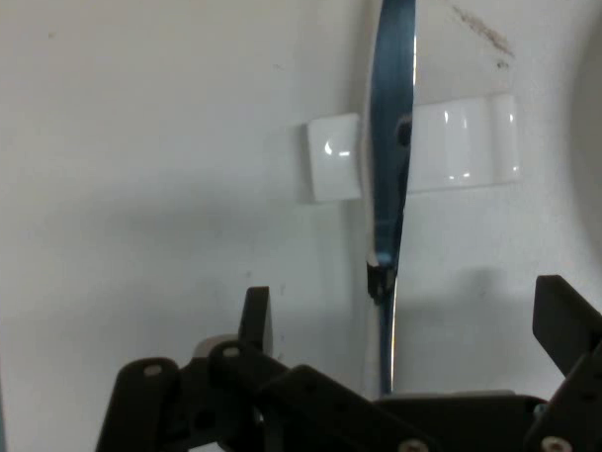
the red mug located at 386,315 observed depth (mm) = No red mug visible
